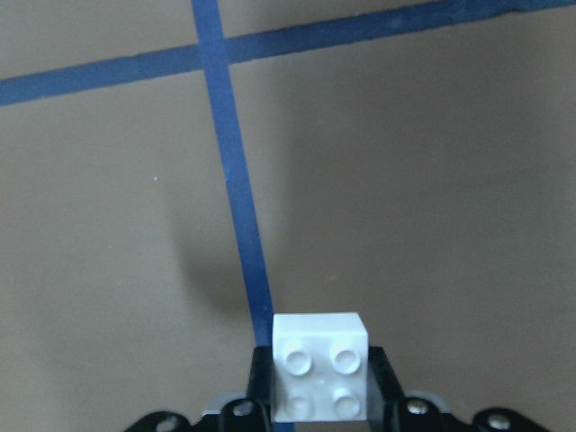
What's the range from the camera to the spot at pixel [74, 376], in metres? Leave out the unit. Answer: 0.187
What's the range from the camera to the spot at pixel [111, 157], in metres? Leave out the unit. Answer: 0.176
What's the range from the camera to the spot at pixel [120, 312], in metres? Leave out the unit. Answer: 0.184
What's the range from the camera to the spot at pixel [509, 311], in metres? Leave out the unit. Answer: 0.185
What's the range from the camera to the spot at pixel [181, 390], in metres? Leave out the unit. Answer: 0.188
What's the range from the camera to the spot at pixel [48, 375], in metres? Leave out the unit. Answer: 0.187
